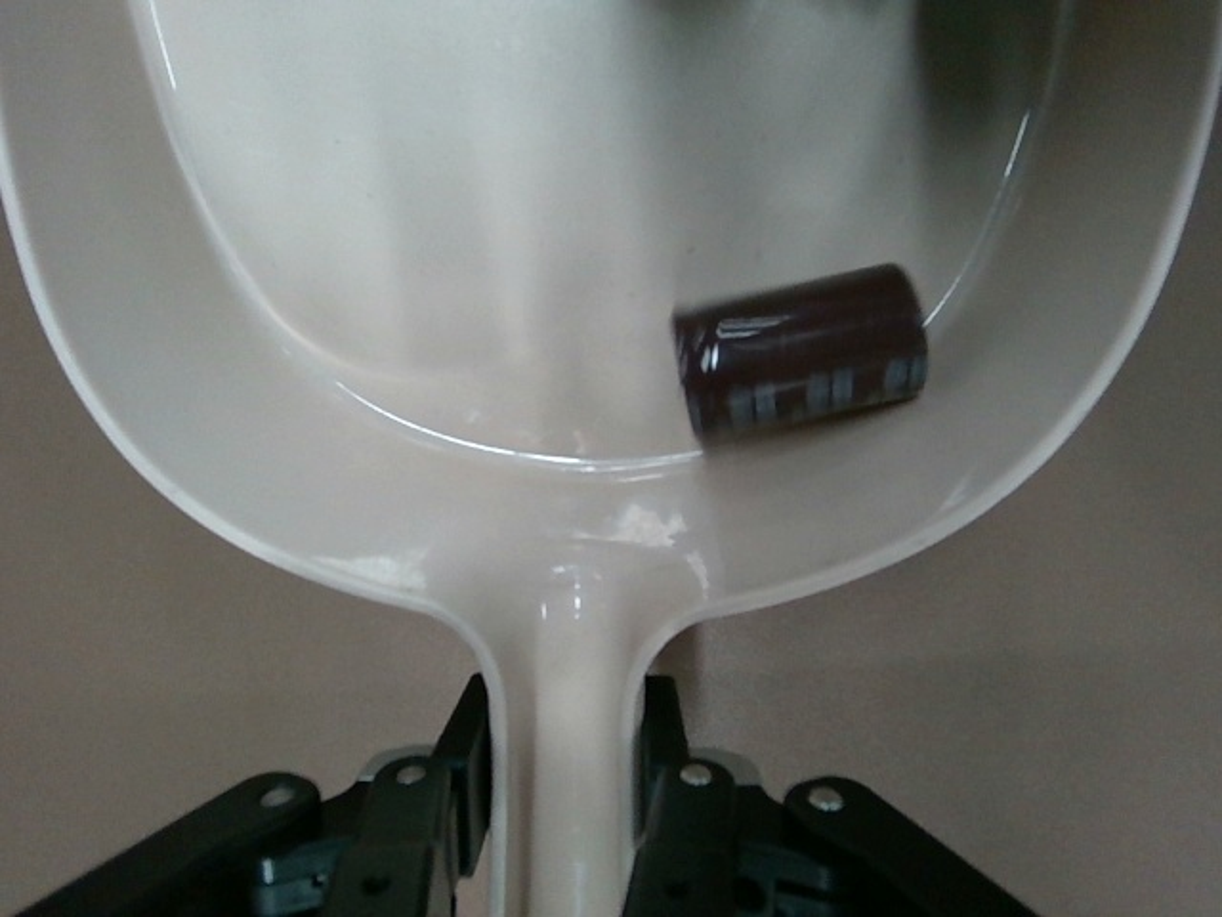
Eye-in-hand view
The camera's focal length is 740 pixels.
**Question:** The maroon cylinder at pixel (x=800, y=356) less wide than 3.1 in?
**Answer:** Yes

**Question:** From where this photo was taken, how far away is the dustpan at pixel (x=382, y=232)?
**Answer:** Relative to the camera, the dustpan at pixel (x=382, y=232) sits at a depth of 7.2 in.

**Question:** What is the length of the maroon cylinder at pixel (x=800, y=356) at its widest or tallest, whichever is longer?
**Answer:** The overall length of the maroon cylinder at pixel (x=800, y=356) works out to 2.2 in.

**Question:** Give an estimate of the distance between the dustpan at pixel (x=382, y=232) and the maroon cylinder at pixel (x=800, y=356).
**Answer:** The dustpan at pixel (x=382, y=232) and the maroon cylinder at pixel (x=800, y=356) are 4.2 in apart.

